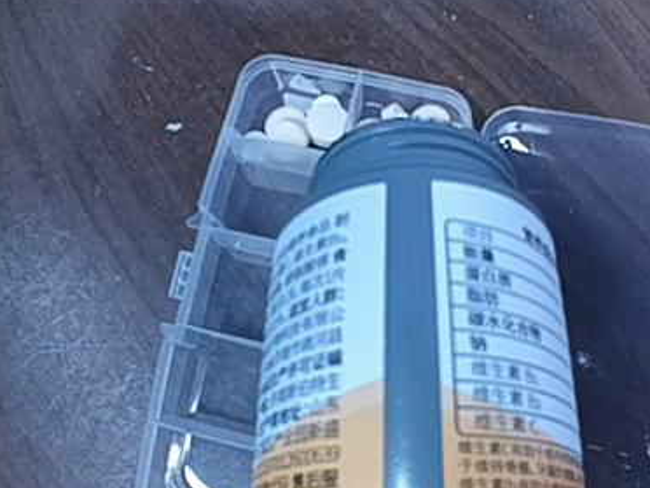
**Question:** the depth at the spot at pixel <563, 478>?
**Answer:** It's roughly 6.8 centimetres from the lens.

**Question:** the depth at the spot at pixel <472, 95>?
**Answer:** I'd estimate 17.1 centimetres.

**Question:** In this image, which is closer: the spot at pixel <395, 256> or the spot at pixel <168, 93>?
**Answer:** The spot at pixel <395, 256>, I think.

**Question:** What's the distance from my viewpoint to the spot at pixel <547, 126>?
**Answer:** The depth is 16.7 centimetres.

